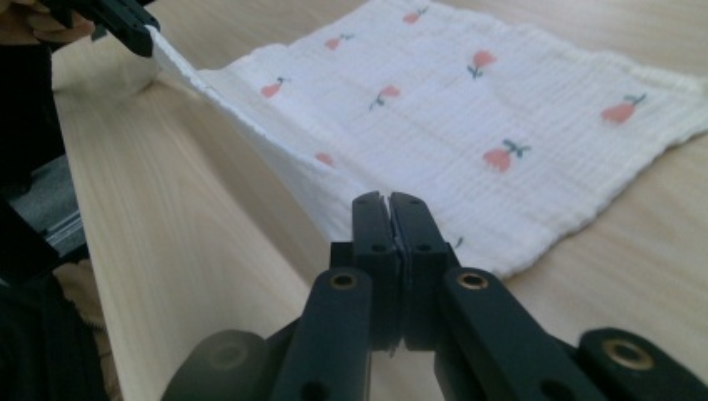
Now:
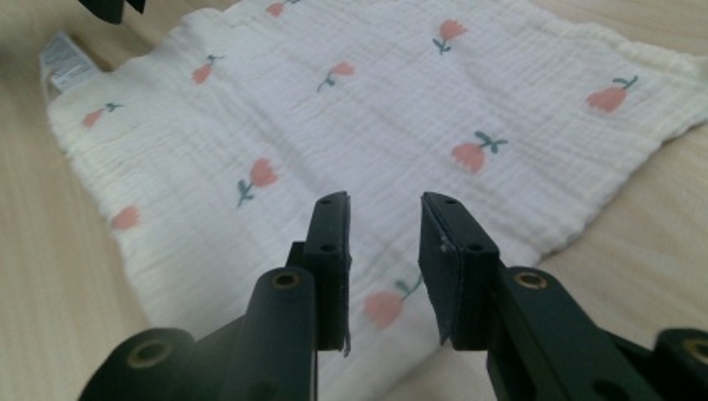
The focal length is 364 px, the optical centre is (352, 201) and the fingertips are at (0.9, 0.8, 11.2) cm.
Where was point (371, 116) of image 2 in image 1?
[415, 128]
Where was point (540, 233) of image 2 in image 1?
[557, 218]
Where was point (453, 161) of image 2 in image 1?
[484, 163]
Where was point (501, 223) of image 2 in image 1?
[524, 210]
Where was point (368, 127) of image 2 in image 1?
[412, 137]
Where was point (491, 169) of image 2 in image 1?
[516, 170]
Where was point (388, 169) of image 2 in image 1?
[429, 169]
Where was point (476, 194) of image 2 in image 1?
[503, 189]
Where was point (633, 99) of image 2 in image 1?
[641, 113]
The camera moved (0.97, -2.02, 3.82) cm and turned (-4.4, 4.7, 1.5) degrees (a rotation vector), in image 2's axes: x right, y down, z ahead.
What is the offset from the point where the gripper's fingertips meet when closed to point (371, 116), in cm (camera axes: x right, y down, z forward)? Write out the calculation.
Match in image 1: (415, 128)
Lens distortion: small
Corrected for the turn = (415, 128) rotated by (4.4, -4.7, -1.5) degrees = (383, 98)
Shift in y = 98 − 116 = -18 px
Pixels from centre = 98 − 201 = -103 px
Depth = (focal length × move down − pixels from centre × move ahead) / shift = (364 × (-2.02) − (-103) × 3.82) / (-18) = (-735.28 − (-393.46)) / (-18) = -341.82 / (-18) = 19.0 cm
Right of the camera = (x − centre x) × depth / focal length = (371 − 352) × 19.0 / 364 = 1.0 cm
Down from the camera = (y − centre y) × depth / focal length = (116 − 201) × 19.0 / 364 = -4.4 cm
Offset = (right, down, depth) − fingertips = (1.0, -4.4, 19.0) − (0.9, 0.8, 11.2) = (0.1, -5.2, 7.8) cm
Would the fingertips close on that exact spot? no
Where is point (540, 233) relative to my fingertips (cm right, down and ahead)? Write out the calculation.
Match in image 1: (557, 218)
Lens distortion: small
Corrected for the turn = (557, 218) rotated by (4.4, -4.7, -1.5) degrees = (519, 185)
Shift in y = 185 − 233 = -48 px
Pixels from centre = 185 − 201 = -16 px
Depth = (focal length × move down − pixels from centre × move ahead) / shift = (364 × (-2.02) − (-16) × 3.82) / (-48) = (-735.28 − (-61.12)) / (-48) = -674.16 / (-48) = 14.0 cm
Right of the camera = (x − centre x) × depth / focal length = (540 − 352) × 14.0 / 364 = 7.2 cm
Down from the camera = (y − centre y) × depth / focal length = (233 − 201) × 14.0 / 364 = 1.2 cm
Offset = (right, down, depth) − fingertips = (7.2, 1.2, 14.0) − (0.9, 0.8, 11.2) = (6.3, 0.4, 2.8) cm
Would the fingertips close on that exact spot? no
